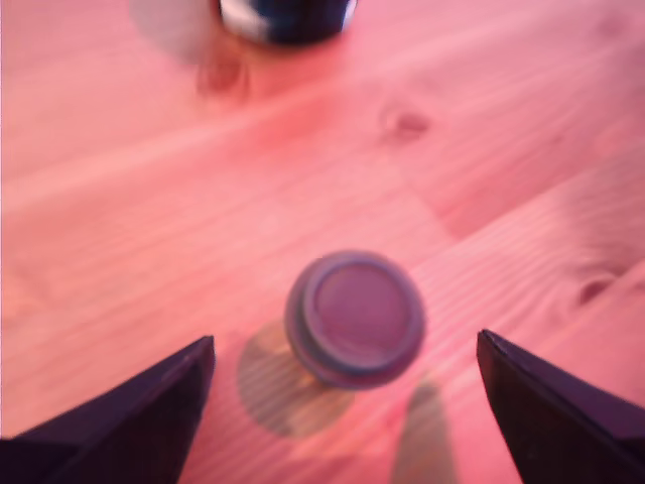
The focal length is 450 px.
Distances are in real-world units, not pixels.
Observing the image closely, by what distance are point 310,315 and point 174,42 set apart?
15.2 cm

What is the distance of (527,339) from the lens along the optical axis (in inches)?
6.30

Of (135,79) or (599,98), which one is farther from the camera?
(599,98)

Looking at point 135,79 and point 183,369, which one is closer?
point 183,369

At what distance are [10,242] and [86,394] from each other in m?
0.06

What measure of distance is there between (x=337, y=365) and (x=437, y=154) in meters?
0.12

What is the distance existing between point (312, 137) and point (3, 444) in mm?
150

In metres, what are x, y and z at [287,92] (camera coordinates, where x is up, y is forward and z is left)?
(0.066, 0.195, 0.016)

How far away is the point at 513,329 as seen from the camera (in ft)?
0.53

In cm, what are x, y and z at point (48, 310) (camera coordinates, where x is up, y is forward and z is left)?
(-2.0, 14.0, 8.5)

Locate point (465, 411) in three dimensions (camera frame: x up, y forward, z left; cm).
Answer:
(-5.3, 14.5, -4.4)

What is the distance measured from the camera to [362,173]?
18.2 centimetres

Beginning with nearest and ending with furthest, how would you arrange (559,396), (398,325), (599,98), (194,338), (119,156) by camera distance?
(559,396) → (398,325) → (194,338) → (119,156) → (599,98)

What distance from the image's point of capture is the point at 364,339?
0.11 metres

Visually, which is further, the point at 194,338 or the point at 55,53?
the point at 55,53

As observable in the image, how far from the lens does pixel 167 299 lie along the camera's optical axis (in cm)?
14.7

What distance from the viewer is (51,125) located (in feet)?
0.56

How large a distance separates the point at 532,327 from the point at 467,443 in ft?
0.16

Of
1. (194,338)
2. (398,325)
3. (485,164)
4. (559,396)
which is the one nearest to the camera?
(559,396)

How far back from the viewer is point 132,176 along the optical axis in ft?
0.54

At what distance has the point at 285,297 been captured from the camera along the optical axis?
0.15m

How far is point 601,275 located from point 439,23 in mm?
145

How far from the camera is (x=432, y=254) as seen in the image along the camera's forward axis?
0.17 m
